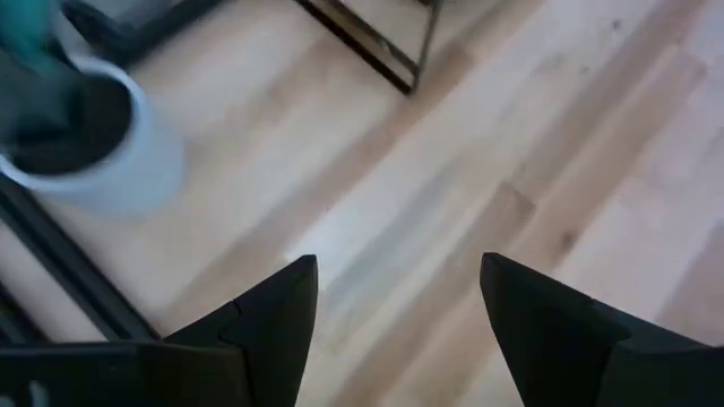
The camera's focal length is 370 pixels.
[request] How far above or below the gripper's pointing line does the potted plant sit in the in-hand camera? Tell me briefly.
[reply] Estimate: 0.8 cm up.
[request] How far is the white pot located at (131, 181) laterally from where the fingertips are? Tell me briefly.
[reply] Maybe 17.6 cm to the left.
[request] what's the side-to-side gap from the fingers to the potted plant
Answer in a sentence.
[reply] It comes to 19.5 cm to the left.
